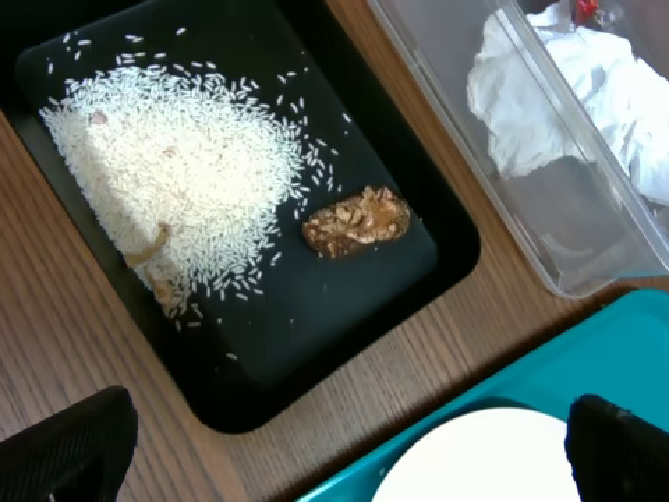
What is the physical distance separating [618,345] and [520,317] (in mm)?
78

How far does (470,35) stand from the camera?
29.9 centimetres

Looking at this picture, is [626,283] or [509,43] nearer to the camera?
[509,43]

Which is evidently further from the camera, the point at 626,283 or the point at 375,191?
the point at 626,283

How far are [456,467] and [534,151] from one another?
0.203m

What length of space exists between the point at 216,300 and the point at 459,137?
0.195 meters

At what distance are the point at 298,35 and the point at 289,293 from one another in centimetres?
17.5

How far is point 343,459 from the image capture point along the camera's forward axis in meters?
0.265

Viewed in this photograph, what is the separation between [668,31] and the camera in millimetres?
329

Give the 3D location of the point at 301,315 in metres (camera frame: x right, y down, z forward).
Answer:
(-0.020, 0.039, 0.276)

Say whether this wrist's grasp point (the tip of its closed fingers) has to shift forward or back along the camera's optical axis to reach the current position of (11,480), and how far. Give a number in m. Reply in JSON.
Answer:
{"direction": "back", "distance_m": 0.031}

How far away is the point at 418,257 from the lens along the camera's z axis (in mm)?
295

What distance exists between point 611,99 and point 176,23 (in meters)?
0.300

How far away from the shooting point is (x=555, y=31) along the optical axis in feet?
1.027

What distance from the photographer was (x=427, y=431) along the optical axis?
0.879 feet

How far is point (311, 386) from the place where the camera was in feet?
0.859

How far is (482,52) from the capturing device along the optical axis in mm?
294

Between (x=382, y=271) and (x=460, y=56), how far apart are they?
0.161 meters

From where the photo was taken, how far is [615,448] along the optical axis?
0.077 meters

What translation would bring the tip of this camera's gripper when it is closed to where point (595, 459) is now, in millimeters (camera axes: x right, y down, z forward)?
(46, 6, -12)

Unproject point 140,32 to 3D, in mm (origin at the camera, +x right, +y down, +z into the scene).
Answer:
(-123, -138, 290)

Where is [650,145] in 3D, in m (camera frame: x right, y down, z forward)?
(0.228, -0.076, 0.314)

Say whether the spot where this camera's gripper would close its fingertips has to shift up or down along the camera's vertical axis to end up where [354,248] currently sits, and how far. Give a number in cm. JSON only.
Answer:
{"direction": "up", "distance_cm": 3.5}

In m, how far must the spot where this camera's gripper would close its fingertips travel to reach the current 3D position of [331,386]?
0.183
